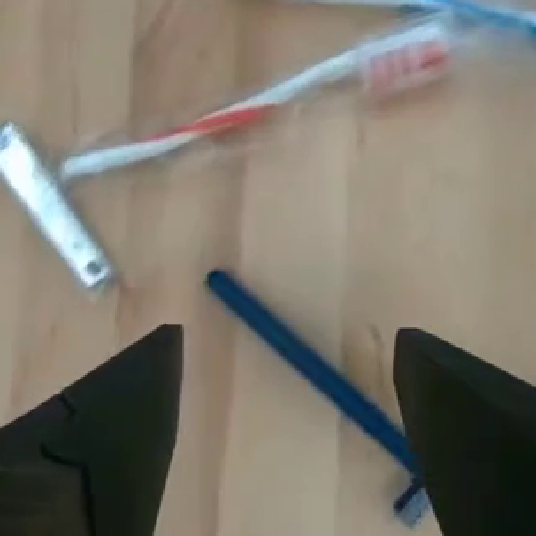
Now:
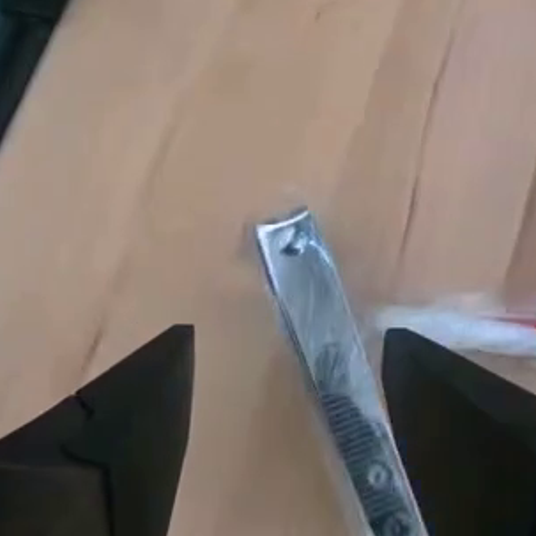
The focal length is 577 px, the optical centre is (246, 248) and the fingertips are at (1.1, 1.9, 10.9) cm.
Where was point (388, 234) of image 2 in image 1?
[64, 117]
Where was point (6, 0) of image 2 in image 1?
out of view
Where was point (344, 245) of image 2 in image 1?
[42, 130]
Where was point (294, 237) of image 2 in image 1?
[1, 140]
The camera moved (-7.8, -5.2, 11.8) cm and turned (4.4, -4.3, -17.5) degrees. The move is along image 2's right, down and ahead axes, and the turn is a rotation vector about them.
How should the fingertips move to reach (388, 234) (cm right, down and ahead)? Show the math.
Same point in image 1: (64, 117)
Lens distortion: small
Corrected for the turn = (64, 117) rotated by (-4.4, 4.3, 17.5) degrees = (152, 124)
Disparity in x = 152 - 388 = -236 px
Pixels from centre = 152 - 246 = -94 px
Depth = (focal length · move right - pixels from centre · move ahead) / disparity = (577 · (-7.8) - (-94) · 11.8) / (-236) = (-4500.6 - (-1109.2)) / (-236) = -3391.4 / (-236) = 14.4 cm
Right of the camera = (x - centre x) · depth / focal length = (388 - 246) · 14.4 / 577 = 3.5 cm
Down from the camera = (y - centre y) · depth / focal length = (234 - 248) · 14.4 / 577 = -0.3 cm
Offset = (right, down, depth) - fingertips = (3.5, -0.3, 14.4) - (1.1, 1.9, 10.9) = (2.4, -2.2, 3.5) cm
Between the fingers? no
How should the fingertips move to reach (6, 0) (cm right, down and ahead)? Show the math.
Same point in image 1: out of view, so can't triangulate
Depth ≈ 18.1 cm
Right of the camera = (x - centre x) · depth / focal length = (6 - 246) · 18.1 / 577 = -7.5 cm
Down from the camera = (y - centre y) · depth / focal length = (0 - 248) · 18.1 / 577 = -7.8 cm
Offset = (right, down, depth) - fingertips = (-7.5, -7.8, 18.1) - (1.1, 1.9, 10.9) = (-8.6, -9.7, 7.2) cm
Between the fingers? no
